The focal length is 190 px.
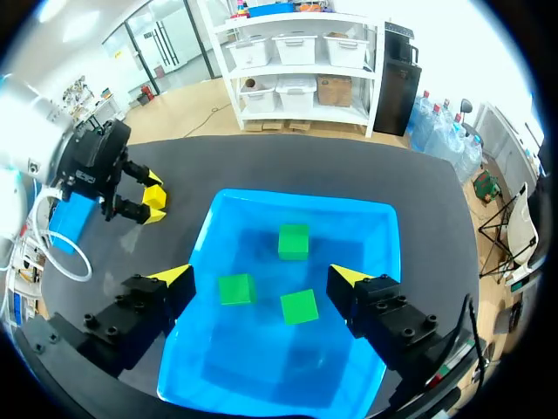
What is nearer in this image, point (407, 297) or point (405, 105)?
point (407, 297)

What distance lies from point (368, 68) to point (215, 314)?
1.47m

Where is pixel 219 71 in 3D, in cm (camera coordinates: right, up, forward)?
(-88.6, 240.4, 263.1)

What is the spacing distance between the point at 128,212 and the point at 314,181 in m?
0.27

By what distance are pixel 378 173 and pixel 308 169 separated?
112 mm

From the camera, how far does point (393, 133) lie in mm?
1231

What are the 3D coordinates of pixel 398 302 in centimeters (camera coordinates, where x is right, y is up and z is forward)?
(6.1, -4.6, 6.1)

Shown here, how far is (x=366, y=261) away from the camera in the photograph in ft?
0.56

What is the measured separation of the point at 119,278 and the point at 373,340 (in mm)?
350

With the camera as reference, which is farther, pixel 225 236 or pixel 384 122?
pixel 384 122

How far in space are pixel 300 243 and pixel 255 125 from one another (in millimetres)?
1540

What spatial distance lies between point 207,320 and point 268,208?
136 millimetres

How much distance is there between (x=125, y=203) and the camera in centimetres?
20.4

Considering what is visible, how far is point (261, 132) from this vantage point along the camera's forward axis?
1.51m

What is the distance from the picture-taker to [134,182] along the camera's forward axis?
339 mm

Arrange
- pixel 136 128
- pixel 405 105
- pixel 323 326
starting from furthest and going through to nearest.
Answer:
1. pixel 136 128
2. pixel 405 105
3. pixel 323 326

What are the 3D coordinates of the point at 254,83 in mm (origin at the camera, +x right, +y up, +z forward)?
(-102, 874, 1134)

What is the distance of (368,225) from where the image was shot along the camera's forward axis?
15.6cm

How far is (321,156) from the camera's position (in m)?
0.28

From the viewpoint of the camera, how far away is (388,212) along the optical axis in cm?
13.3

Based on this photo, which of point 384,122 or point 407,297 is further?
point 384,122

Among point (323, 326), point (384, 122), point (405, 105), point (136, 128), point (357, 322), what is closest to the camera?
point (357, 322)

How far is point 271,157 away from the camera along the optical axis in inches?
11.53
